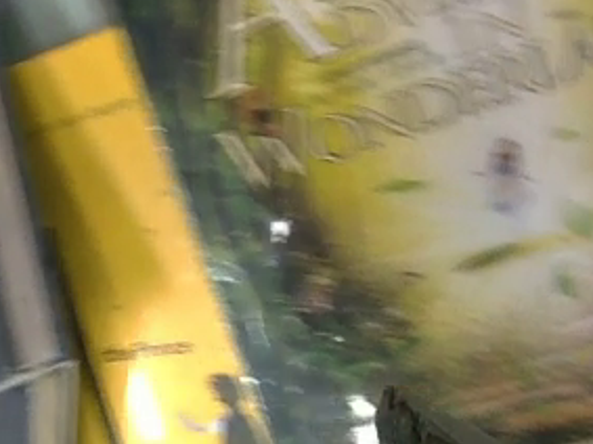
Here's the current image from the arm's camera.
- the green Alice book at (497,118) camera range: 20.5 cm.
- the green Alice book at (497,118) / the surface at (535,304) distance: 4.7 cm.
- the yellow book at (143,306) distance from lens: 25.6 cm.
